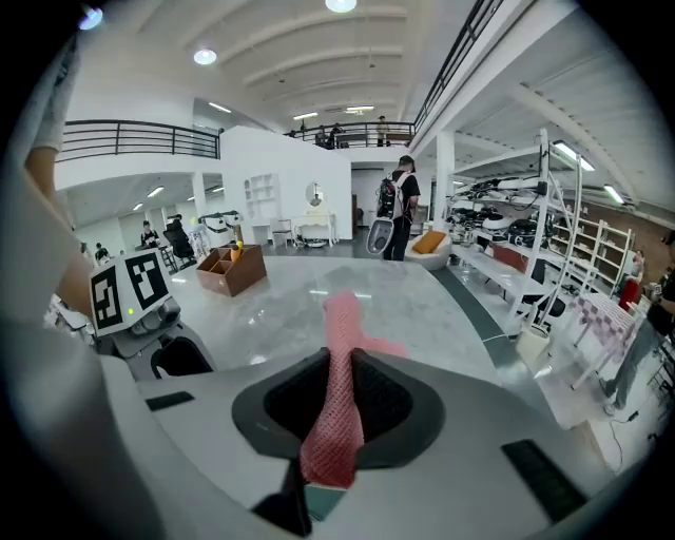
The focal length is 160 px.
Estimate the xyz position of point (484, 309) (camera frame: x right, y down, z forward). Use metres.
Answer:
(1.649, 0.429, 1.437)

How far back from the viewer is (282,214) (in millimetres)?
3958

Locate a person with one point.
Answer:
(401, 206)

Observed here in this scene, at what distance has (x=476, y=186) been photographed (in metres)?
1.594

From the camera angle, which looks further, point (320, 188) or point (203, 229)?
point (320, 188)

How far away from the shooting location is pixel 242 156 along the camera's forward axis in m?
3.409

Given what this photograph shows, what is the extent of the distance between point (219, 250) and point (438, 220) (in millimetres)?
3331

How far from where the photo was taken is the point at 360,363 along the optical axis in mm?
91

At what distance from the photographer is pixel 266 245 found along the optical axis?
4203mm

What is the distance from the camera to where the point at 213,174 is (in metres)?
3.492

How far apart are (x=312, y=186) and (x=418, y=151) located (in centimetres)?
303.0

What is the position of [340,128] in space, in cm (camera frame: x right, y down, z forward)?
(-3.0, -486.4, 428.9)

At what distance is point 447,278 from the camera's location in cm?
213.6

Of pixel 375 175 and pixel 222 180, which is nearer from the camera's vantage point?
pixel 222 180

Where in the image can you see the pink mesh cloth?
(340, 316)

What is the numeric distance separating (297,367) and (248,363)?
222mm

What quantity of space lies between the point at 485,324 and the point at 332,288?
1741 mm

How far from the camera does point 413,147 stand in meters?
3.641

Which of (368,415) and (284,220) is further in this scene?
(284,220)
